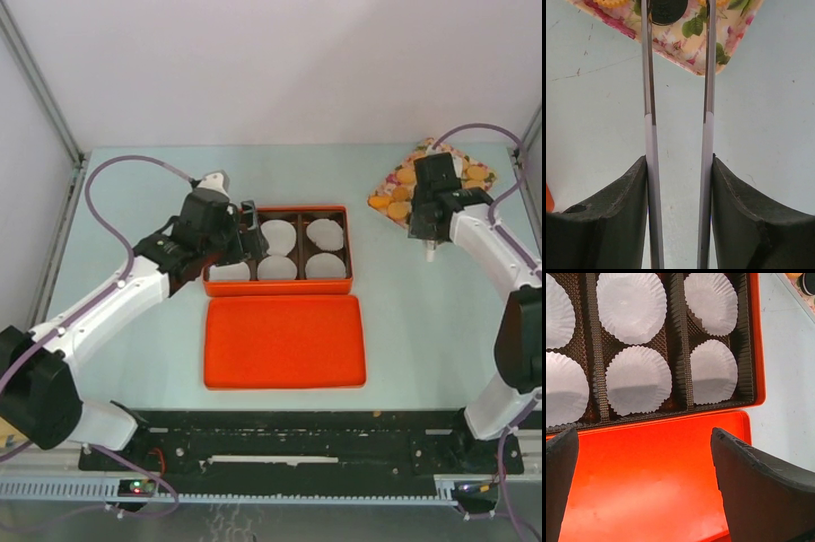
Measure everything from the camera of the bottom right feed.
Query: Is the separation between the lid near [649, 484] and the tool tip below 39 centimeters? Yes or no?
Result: Yes.
